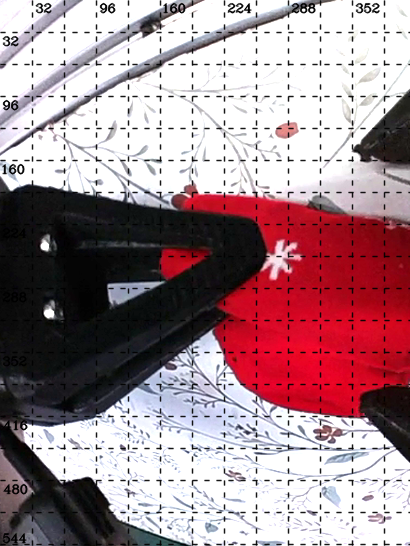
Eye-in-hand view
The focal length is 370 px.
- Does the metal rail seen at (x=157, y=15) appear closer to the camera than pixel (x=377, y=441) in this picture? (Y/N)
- Y.
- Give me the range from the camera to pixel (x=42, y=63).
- Its depth is about 5.6 inches.
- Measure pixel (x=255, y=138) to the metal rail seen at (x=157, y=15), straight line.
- I'd say 2.4 inches.
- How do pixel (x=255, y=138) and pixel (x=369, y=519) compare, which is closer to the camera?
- Pixel (x=255, y=138) is nearer.
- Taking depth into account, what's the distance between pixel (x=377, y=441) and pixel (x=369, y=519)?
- I get 3.5 inches.
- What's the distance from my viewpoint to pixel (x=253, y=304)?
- Looks like 4.1 inches.
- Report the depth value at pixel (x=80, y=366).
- The depth is 3.4 inches.
